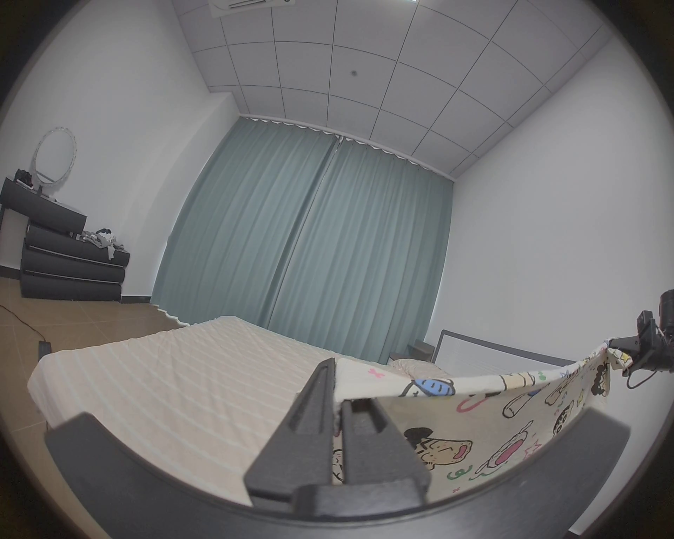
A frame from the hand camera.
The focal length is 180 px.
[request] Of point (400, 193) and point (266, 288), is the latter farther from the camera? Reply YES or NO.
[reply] NO.
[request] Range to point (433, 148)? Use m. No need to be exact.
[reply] 1.9 m.
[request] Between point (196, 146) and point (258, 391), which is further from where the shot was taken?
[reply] Point (196, 146).
